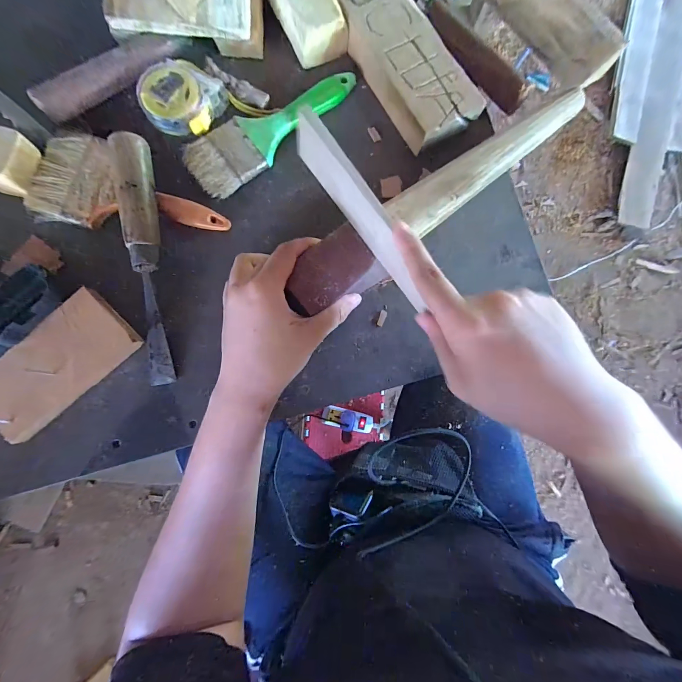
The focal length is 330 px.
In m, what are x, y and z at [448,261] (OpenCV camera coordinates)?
(0.112, -0.083, 0.339)

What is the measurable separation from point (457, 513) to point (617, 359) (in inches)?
44.57

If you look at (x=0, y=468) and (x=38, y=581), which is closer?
(x=0, y=468)

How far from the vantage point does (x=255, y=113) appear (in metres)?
0.34

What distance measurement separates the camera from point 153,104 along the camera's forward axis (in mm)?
314

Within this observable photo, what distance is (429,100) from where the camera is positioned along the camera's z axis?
0.32 meters

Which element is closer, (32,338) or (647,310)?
(32,338)

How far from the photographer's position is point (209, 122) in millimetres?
333

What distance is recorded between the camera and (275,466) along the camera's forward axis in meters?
0.48

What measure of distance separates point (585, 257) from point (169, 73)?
1392 mm

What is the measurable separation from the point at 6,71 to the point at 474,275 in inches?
25.11

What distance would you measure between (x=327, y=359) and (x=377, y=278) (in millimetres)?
93

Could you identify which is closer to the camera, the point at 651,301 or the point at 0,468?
the point at 0,468

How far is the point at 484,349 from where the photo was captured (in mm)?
200

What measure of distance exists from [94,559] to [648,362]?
1893mm

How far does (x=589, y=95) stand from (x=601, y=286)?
76.4cm

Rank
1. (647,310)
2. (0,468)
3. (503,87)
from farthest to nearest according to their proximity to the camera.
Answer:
(647,310)
(503,87)
(0,468)

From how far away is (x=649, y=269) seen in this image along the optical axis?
1.20 meters

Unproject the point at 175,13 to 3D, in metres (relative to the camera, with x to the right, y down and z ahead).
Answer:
(-0.160, -0.316, 0.314)

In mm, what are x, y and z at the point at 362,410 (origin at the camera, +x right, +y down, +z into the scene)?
(57, 181, 855)

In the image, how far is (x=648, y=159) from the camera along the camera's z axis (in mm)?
1221

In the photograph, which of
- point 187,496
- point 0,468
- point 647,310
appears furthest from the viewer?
point 647,310

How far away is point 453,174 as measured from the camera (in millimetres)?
310
